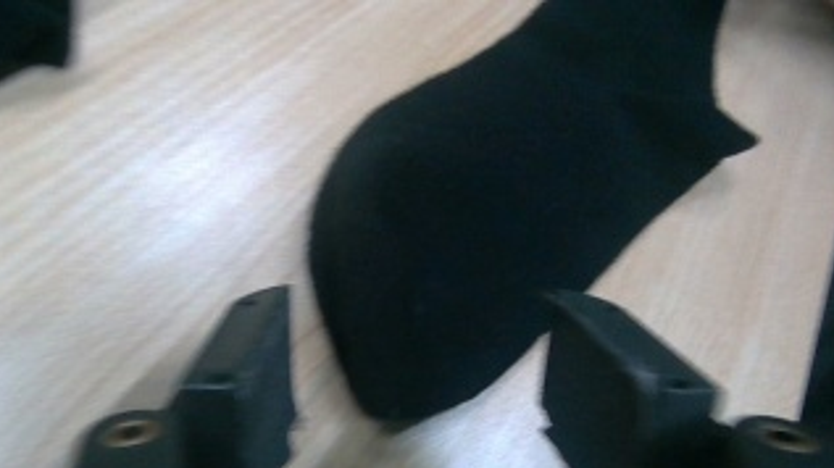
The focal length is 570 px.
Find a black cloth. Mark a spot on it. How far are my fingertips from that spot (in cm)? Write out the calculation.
Where the fingertips would meet: pixel (417, 353), depth ≈ 11.4 cm
Black cloth: pixel (506, 174), depth ≈ 16.7 cm
Forward = object depth - fingertip depth = 16.7 - 11.4 = 5.3 cm
Right of the fingertips ≈ 3.1 cm
Down from the fingertips ≈ -4.9 cm
Straight-line distance = √(forward² + right² + down²) = √(5.3² + 3.1² + (-4.9)²) = 7.9 cm
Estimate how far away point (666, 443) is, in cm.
7.2
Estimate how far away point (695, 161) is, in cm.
19.0
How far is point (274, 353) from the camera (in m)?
0.086
